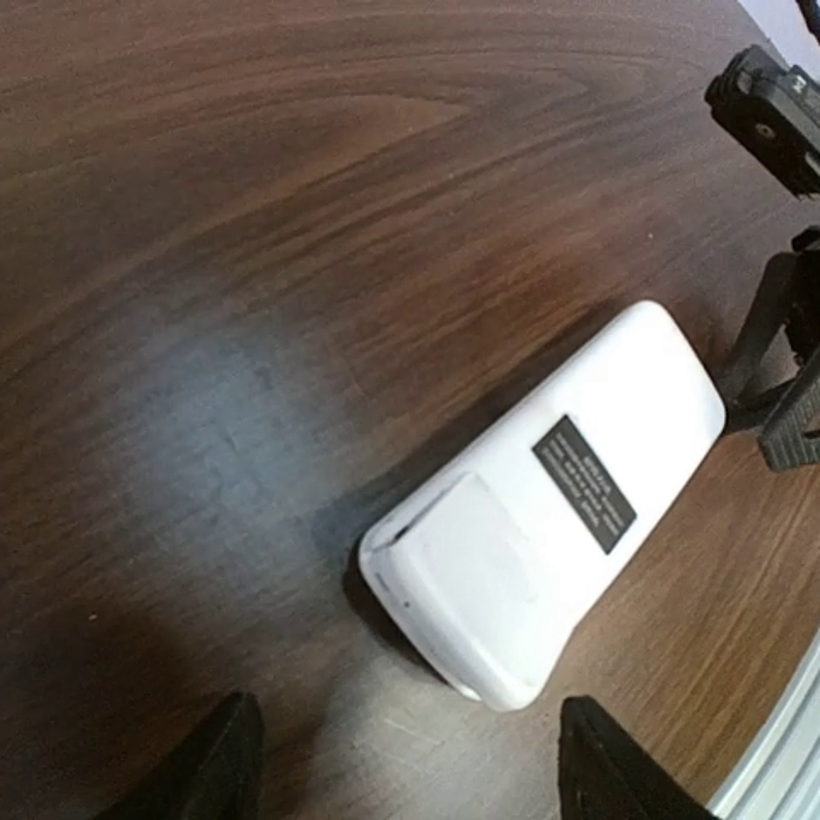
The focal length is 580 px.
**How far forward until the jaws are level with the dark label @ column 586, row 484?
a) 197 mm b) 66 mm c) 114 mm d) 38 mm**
b) 66 mm

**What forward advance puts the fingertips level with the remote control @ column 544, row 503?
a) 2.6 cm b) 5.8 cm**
b) 5.8 cm

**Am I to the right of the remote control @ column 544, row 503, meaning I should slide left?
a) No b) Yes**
a) No

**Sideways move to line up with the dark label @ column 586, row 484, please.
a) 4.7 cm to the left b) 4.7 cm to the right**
b) 4.7 cm to the right

